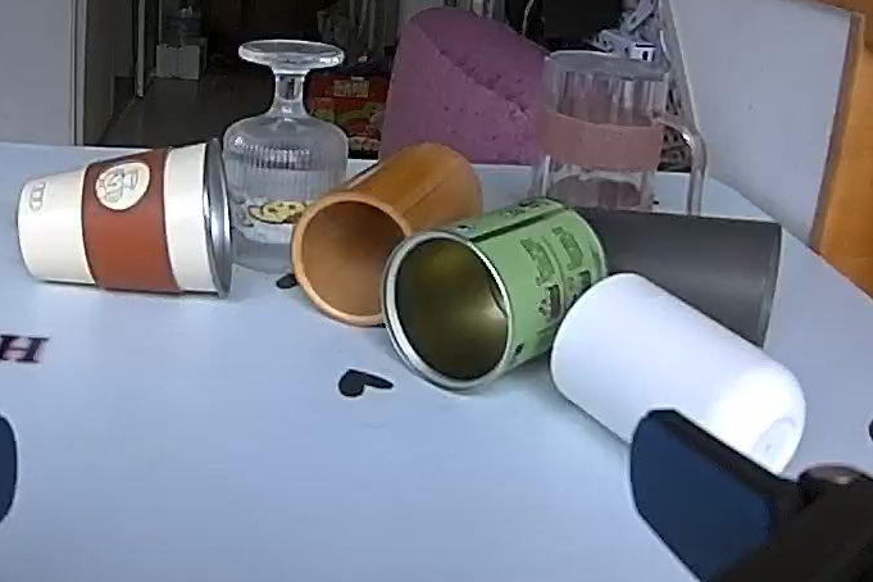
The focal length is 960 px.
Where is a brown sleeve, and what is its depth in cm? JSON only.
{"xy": [121, 244], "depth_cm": 45.6}
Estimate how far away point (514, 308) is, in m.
0.38
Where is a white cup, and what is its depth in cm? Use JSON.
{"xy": [633, 348], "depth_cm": 35.5}
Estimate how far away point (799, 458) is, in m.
0.36
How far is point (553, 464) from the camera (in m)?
0.36
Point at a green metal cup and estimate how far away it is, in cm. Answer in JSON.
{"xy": [463, 319], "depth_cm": 43.4}
